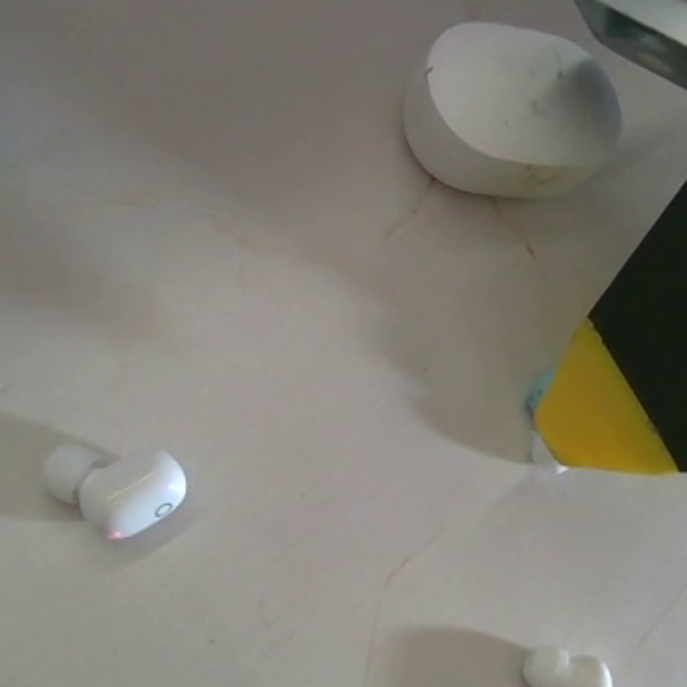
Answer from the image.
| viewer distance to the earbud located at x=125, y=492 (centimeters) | 15.7 |
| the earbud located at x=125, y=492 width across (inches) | 0.6 |
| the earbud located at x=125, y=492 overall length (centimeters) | 2.7 |
